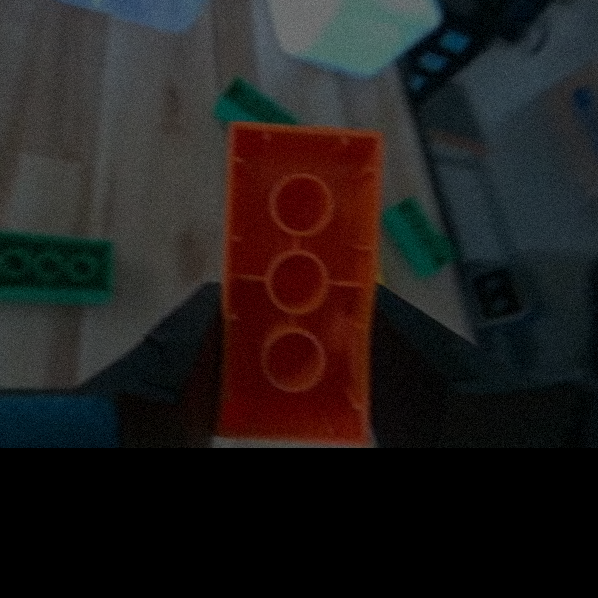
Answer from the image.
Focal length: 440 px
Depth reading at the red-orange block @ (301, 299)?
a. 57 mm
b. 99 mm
b.
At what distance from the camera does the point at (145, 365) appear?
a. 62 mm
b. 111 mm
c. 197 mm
a.
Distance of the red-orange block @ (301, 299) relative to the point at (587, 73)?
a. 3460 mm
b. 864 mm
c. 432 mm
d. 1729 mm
a.
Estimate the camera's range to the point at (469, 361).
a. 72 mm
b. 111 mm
a.
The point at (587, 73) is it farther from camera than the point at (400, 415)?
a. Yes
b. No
a.
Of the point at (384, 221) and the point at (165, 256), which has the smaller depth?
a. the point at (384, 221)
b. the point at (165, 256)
b.
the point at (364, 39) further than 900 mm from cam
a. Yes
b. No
b.
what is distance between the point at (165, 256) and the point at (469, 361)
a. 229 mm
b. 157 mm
a.
